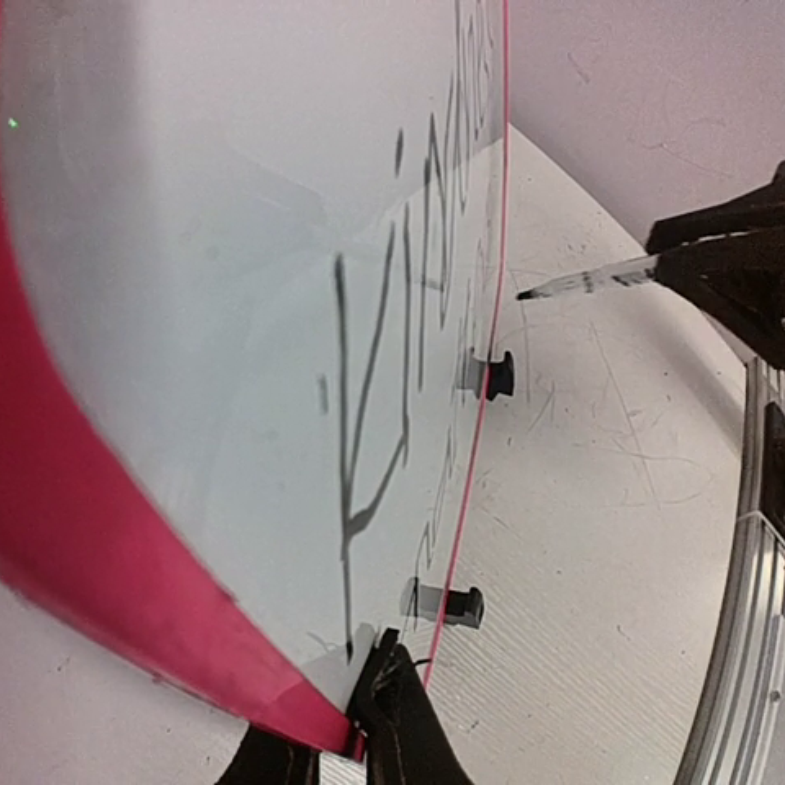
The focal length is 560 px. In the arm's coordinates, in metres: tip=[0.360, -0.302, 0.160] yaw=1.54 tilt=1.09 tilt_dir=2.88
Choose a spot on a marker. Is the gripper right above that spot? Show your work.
Marker: pixel (628, 273)
Spot straight below the gripper: (349, 664)
Error right in the picture ~ 0.110 m
Error up in the picture ~ 0.132 m
Picture right, in the arm's axes = (cos(yaw), sin(yaw)) = (cos(1.54), sin(1.54)) = (0.031, 1.000)
Picture up, in the arm's axes = (-sin(yaw), cos(yaw)) = (-1.000, 0.031)
Move = error right * picture right + error up * picture up = 0.110 * (0.031, 1.000) + 0.132 * (-1.000, 0.031) = (-0.129, 0.114) m
Target = tip + move = (0.360, -0.302) + (-0.129, 0.114) = (0.231, -0.188) m
Length of the move = sqrt((-0.129)**2 + 0.114**2) = 0.172 m
Lined up (within 0.02 m)? 0.172 >= 0.02, so no
